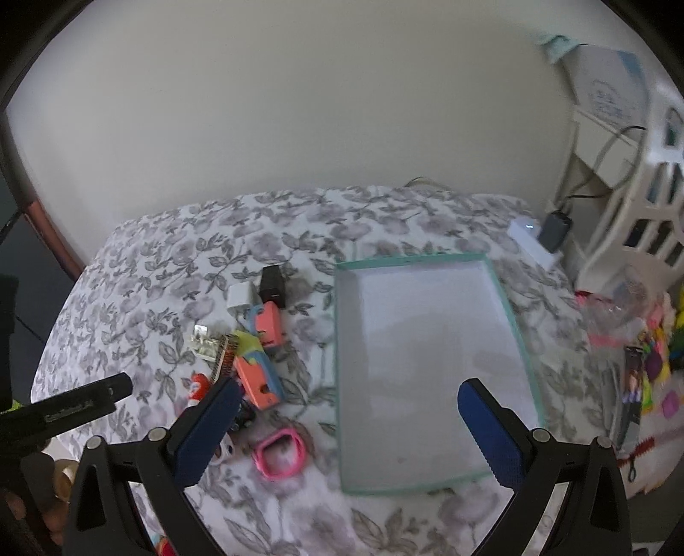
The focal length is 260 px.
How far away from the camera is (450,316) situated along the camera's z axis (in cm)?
32.5

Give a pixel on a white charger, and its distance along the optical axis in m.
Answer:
(240, 296), 0.348 m

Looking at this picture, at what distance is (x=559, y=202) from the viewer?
0.466 m

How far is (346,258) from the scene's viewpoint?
403 millimetres

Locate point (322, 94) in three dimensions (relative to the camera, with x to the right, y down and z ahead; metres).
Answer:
(-0.046, -0.398, 0.390)

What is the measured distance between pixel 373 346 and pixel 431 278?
5.28 inches

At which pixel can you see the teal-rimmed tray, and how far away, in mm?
[516, 339], 274 mm

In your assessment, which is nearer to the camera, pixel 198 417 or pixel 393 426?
pixel 198 417

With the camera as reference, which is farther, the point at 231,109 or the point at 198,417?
the point at 231,109

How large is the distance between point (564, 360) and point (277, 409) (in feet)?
1.257

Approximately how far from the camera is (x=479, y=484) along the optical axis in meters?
0.202

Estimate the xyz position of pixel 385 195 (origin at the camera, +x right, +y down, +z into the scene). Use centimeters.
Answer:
(7.8, -21.5, 49.9)

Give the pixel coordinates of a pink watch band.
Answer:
(280, 454)

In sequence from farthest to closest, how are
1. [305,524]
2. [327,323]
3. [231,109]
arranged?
[231,109] > [327,323] > [305,524]

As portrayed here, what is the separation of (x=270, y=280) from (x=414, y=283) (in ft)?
0.650

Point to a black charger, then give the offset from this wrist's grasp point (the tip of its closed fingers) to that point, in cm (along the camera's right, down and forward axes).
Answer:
(272, 280), offset (-9.9, -6.4, 21.2)

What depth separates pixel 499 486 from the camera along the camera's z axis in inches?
7.67

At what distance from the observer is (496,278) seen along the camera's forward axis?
32.0 cm

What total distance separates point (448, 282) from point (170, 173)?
717 mm

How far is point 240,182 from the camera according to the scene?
0.560 meters

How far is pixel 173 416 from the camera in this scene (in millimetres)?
272
